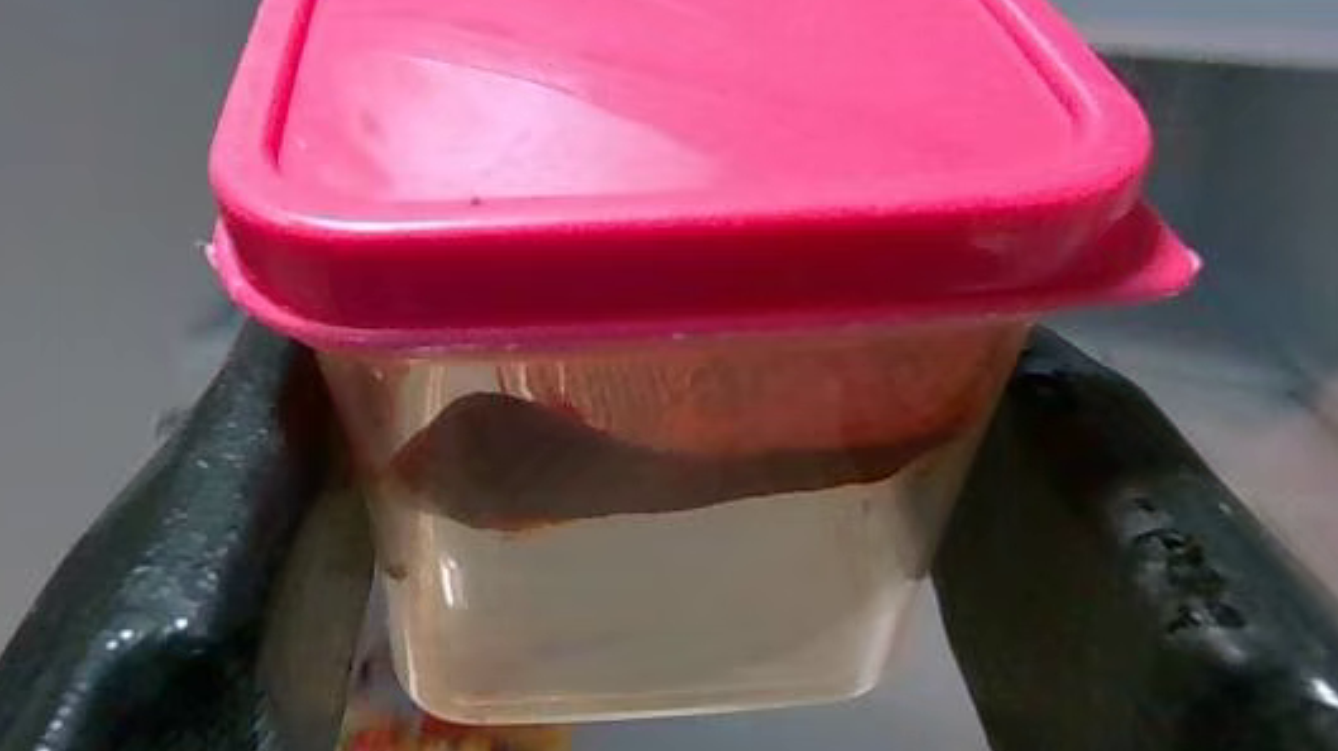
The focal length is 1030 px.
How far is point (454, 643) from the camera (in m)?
0.092
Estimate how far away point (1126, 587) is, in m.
0.063
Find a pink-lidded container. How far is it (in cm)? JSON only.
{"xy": [663, 170], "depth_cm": 6.3}
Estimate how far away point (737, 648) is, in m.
0.095
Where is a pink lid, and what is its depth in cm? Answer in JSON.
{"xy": [608, 67], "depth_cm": 7.6}
